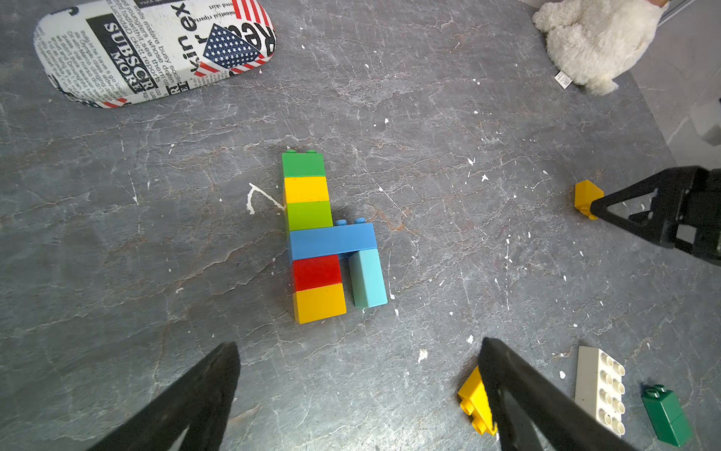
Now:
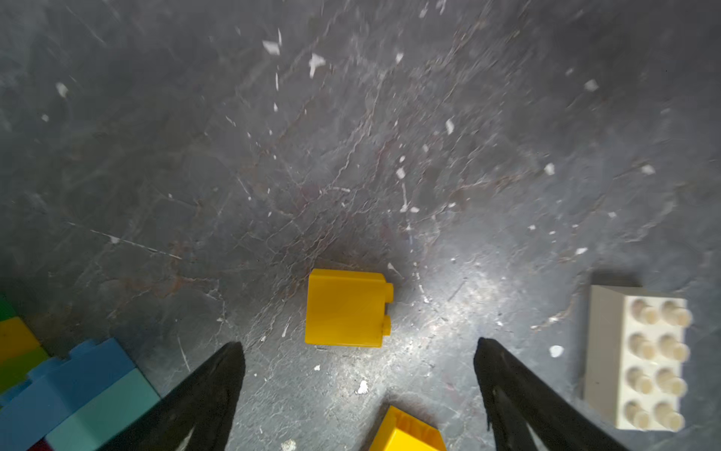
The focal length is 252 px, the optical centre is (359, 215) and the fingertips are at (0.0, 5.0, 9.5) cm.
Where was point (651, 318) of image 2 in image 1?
[609, 364]
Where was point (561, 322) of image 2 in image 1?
[565, 358]
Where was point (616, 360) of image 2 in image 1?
[594, 383]
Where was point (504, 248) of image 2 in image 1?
[544, 303]
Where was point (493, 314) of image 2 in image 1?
[536, 335]
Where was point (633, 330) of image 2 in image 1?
[602, 368]
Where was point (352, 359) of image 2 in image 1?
[468, 319]
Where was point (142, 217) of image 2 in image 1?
[397, 188]
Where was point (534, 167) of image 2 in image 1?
[559, 273]
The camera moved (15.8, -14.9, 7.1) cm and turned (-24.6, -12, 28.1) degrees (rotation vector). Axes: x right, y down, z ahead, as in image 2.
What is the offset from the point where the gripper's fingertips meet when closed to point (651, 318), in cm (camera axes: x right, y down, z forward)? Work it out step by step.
Same point in image 1: (609, 364)
Lens distortion: small
Without the rotation = (609, 364) rotated by (24.6, 12, -28.1) degrees = (749, 95)
Parallax in y = 95 - 318 = -223 px
Pixels from centre = 95 - 215 = -120 px
Depth = (focal length × move down - pixels from centre × move ahead) / parallax = (252 × (-14.9) - (-120) × 7.1) / (-223) = (-3754.8 - (-852)) / (-223) = -2902.8 / (-223) = 13.0 cm
Right of the camera ≈ 15.1 cm
Down from the camera ≈ 5.0 cm
From the fingertips = (right, down, depth) - fingertips = (15.1, 5.0, 13.0) - (0.0, 5.0, 9.5) = (15.1, 0.0, 3.5) cm
Would the fingertips close on that exact spot? no
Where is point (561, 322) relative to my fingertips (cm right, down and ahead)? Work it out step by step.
Same point in image 1: (565, 358)
Lens distortion: small
Without the rotation = (565, 358) rotated by (24.6, 12, -28.1) degrees = (680, 117)
Parallax in y = 117 - 322 = -205 px
Pixels from centre = 117 - 215 = -98 px
Depth = (focal length × move down - pixels from centre × move ahead) / parallax = (252 × (-14.9) - (-98) × 7.1) / (-205) = (-3754.8 - (-695.8)) / (-205) = -3059 / (-205) = 14.9 cm
Right of the camera ≈ 11.9 cm
Down from the camera ≈ 5.9 cm
From the fingertips = (right, down, depth) - fingertips = (11.9, 5.9, 14.9) - (0.0, 5.0, 9.5) = (11.9, 0.9, 5.4) cm
Would the fingertips close on that exact spot? no
